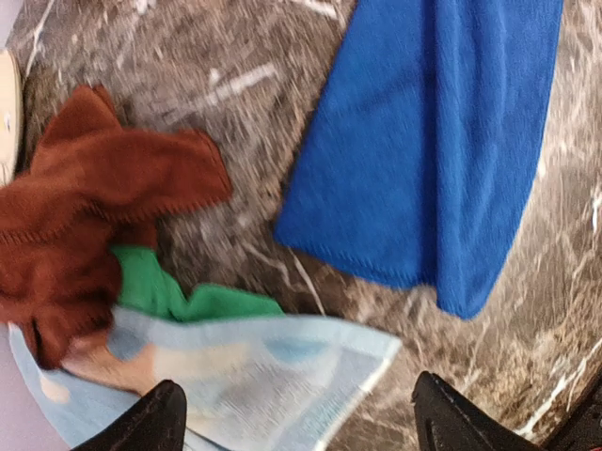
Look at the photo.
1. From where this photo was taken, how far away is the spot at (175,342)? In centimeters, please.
The camera is 16.7 cm from the spot at (175,342).
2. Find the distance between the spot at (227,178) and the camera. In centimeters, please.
Looks like 19.8 cm.
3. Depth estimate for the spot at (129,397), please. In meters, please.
I'd say 0.193 m.
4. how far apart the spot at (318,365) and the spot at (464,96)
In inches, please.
About 7.1 in apart.
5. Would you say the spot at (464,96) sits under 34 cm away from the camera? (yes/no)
yes
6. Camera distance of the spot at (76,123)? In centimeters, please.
The depth is 19.5 cm.
